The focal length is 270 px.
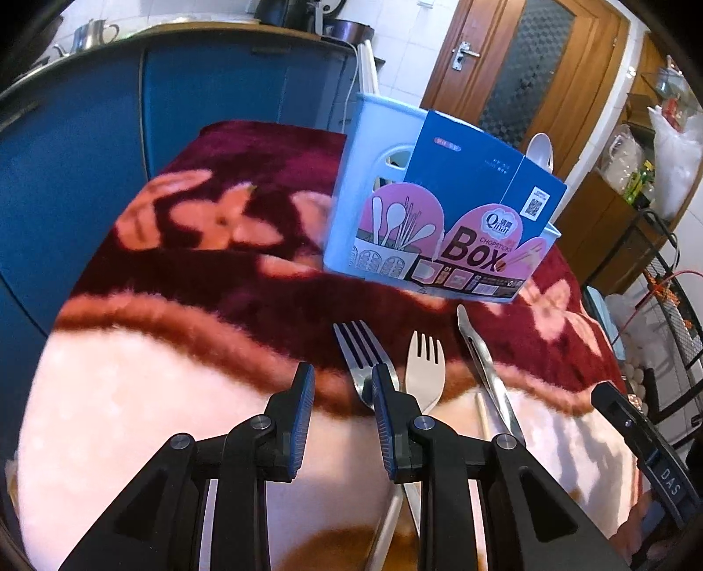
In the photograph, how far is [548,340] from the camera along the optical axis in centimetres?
20.0

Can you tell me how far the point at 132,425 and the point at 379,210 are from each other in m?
0.181

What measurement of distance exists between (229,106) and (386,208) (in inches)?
25.07

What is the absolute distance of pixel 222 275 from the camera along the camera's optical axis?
160 millimetres

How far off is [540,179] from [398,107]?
10.2 centimetres

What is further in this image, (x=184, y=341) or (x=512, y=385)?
(x=512, y=385)

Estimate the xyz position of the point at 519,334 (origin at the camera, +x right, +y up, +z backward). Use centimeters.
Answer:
(14.7, -2.9, -19.5)

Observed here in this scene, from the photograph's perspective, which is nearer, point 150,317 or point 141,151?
point 150,317

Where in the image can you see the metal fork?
(358, 347)

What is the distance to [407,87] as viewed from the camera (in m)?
1.060

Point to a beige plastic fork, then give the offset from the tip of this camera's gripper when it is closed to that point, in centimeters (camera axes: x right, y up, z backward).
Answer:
(424,369), offset (4.5, -0.5, -1.7)

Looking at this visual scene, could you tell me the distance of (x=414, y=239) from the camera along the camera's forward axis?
16.3 cm

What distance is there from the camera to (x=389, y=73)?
1034 mm

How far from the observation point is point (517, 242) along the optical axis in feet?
0.541

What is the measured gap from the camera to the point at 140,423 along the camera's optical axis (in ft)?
0.310

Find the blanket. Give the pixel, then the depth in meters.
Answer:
[132,395], 0.101 meters

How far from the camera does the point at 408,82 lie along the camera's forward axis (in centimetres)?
103.7

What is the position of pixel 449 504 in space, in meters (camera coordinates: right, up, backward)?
(0.024, -0.047, -0.046)

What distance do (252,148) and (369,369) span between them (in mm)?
303

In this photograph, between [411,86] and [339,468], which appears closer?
[339,468]
